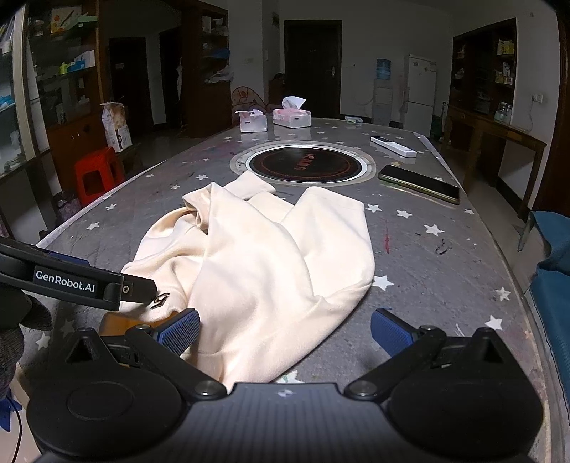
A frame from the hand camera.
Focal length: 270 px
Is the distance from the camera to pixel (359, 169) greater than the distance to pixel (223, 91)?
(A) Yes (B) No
(B) No
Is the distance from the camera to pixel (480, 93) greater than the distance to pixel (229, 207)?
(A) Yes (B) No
(A) Yes
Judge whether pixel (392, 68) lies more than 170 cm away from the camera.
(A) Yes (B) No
(A) Yes
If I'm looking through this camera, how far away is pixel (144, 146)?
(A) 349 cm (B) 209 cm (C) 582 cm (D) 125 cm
(A) 349 cm
